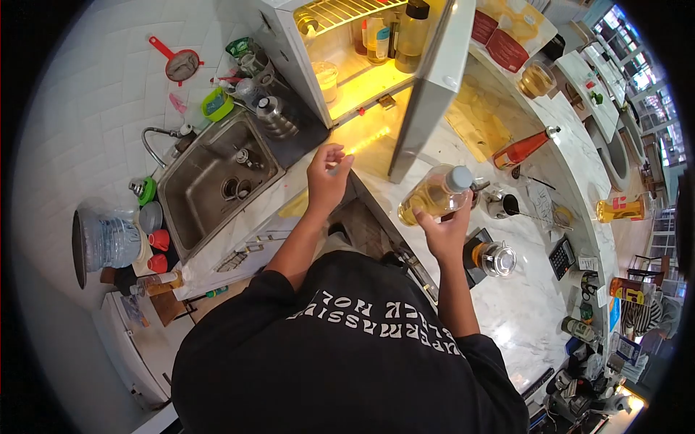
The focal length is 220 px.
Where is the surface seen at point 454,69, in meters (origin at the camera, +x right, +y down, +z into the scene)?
(0.106, -0.163, 0.172)

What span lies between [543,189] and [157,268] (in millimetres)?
1505

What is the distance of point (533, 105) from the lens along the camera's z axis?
1.229 ft

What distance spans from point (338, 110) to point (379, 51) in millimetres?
247

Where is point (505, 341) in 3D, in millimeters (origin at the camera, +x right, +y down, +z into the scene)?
(560, 425, 593)

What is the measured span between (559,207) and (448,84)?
79.7cm

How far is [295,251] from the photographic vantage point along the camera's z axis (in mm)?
413

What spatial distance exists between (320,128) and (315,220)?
14.74 inches

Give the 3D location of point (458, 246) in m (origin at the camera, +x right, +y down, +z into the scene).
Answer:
(0.177, 0.035, 0.341)

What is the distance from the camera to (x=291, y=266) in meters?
0.407

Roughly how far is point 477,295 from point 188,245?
1091mm

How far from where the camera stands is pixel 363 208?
55.51 inches

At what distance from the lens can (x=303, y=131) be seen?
0.658 m

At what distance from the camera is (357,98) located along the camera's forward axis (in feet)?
2.048

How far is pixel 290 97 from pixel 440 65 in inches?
23.09

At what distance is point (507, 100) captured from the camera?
52.3 centimetres

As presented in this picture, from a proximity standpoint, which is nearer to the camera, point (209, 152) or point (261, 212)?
point (261, 212)

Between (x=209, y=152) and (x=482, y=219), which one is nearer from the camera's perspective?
(x=482, y=219)

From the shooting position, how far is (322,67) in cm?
49.8

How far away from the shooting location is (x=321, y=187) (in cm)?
41.6
